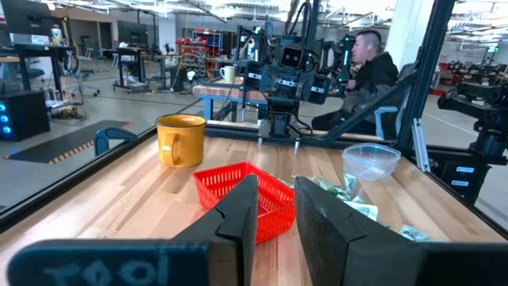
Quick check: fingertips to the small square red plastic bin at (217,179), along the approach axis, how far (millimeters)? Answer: 301
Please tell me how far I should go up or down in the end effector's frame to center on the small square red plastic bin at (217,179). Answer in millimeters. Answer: 152 down
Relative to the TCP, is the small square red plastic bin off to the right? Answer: No
